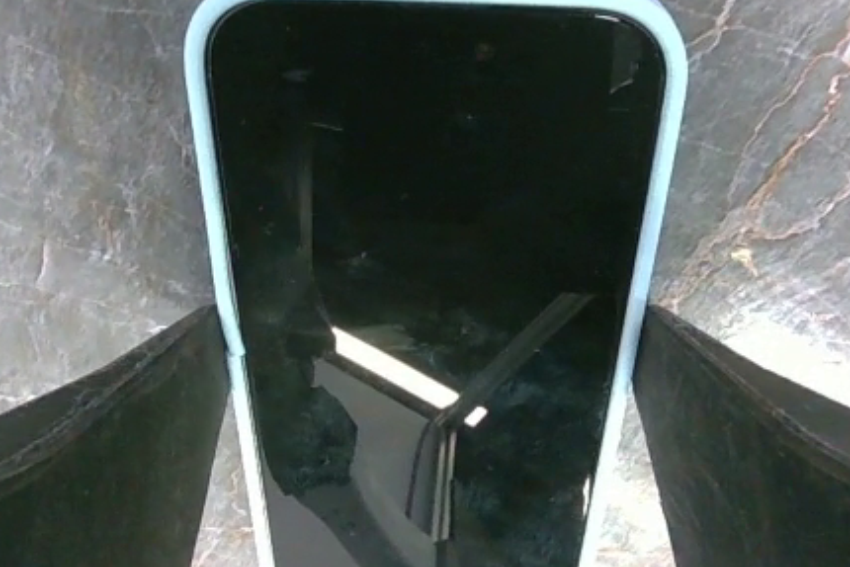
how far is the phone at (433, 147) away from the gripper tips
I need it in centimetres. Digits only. 4.0
